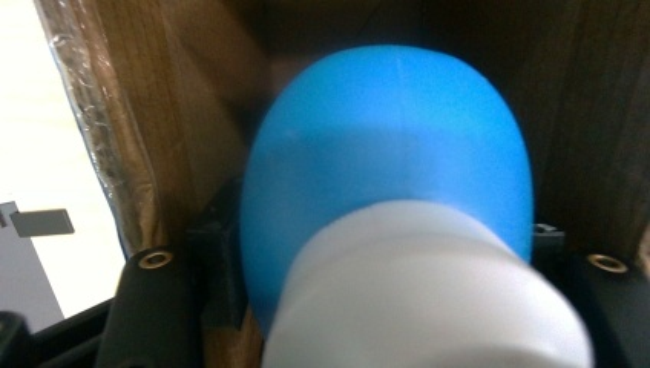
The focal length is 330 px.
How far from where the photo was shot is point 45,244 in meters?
0.272

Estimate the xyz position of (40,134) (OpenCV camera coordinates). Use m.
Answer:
(-0.204, -0.036, 0.236)

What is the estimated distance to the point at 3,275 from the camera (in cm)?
28.3

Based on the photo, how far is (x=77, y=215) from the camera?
261 millimetres

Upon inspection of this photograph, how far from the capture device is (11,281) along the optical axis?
0.936 ft

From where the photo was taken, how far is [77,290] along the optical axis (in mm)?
289

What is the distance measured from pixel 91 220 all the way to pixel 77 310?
3.90 inches

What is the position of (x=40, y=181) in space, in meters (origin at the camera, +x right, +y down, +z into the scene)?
(-0.216, -0.002, 0.251)

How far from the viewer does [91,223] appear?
26.3 centimetres

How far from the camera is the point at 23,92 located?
22.5 centimetres

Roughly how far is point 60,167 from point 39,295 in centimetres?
13.1

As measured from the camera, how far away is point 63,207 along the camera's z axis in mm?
259

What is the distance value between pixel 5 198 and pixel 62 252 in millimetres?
57

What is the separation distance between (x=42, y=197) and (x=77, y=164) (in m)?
0.045

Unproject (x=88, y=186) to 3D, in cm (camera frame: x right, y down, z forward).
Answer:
(-18.0, 0.1, 25.1)

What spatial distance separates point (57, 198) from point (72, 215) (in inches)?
0.65

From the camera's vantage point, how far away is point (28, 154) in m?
0.242
